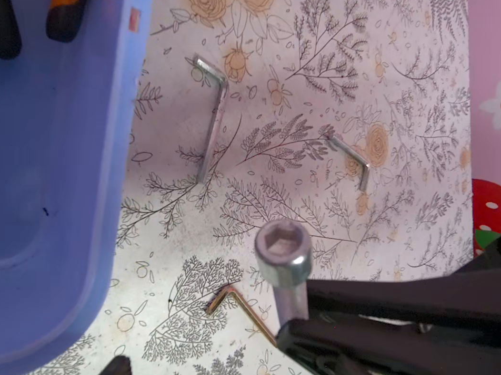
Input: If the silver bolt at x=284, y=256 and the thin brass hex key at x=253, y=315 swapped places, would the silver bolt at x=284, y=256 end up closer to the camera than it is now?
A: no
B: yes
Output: A: no
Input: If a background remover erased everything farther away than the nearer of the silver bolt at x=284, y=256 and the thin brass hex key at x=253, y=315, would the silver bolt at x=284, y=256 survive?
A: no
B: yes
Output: B: yes
